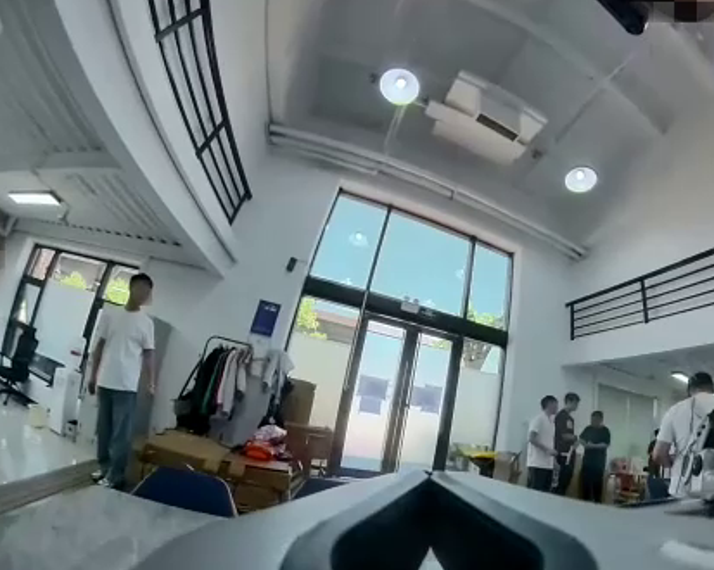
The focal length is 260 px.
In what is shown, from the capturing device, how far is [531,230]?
4057 mm

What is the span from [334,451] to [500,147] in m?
4.908

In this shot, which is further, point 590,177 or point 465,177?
point 465,177

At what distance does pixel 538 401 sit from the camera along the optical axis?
3.218 metres

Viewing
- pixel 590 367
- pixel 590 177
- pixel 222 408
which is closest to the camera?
pixel 222 408

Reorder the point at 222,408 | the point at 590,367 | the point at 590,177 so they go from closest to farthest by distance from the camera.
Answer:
the point at 222,408, the point at 590,177, the point at 590,367

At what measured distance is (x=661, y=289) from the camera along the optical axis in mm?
2159

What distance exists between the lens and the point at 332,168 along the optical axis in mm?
4397

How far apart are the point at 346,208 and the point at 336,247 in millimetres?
771

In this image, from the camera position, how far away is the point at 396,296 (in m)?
3.916

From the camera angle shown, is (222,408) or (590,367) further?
(590,367)

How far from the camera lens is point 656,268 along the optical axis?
230.7 centimetres

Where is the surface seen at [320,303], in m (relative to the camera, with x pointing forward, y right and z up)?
(3.769, -0.514, -0.248)

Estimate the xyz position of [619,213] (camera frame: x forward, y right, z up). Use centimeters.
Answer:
(322.4, 446.0, 157.9)

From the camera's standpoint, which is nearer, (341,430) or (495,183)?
(341,430)

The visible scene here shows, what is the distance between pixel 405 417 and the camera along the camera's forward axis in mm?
3277

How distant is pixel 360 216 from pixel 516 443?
14.371 ft

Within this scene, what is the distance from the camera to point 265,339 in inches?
126.54

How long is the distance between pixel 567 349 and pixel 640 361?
1.290 metres

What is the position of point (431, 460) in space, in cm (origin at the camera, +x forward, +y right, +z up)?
(306.1, 96.8, -248.6)

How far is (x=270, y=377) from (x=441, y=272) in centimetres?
299.3

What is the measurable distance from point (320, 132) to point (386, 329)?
3.461 metres

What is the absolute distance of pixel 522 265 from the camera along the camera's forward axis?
162.31 inches
